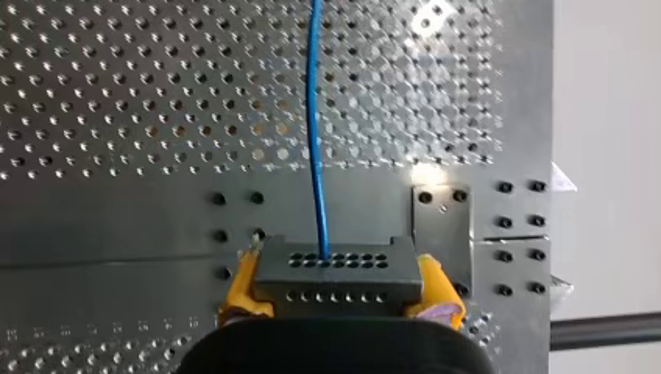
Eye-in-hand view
What depth does the camera see the spot at pixel (429,220) at? [inches] Leave out the unit.

15.6

How far is the spot at pixel (547,70) to the spot at pixel (432,137)? [inches] Leave out the unit.

4.5

Camera-to-spot at pixel (547,70) range? [inches] Leave out the unit.

15.7

What is the Euclidean distance between the spot at pixel (290,128) and the spot at pixel (325,153)? [inches] Leave out the unit.

1.3

What's the camera depth reading for the spot at pixel (290,128)? [inches] Leave out the unit.

14.9

Camera-to-spot at pixel (325,153) range? [inches] Leave out the unit.

15.1

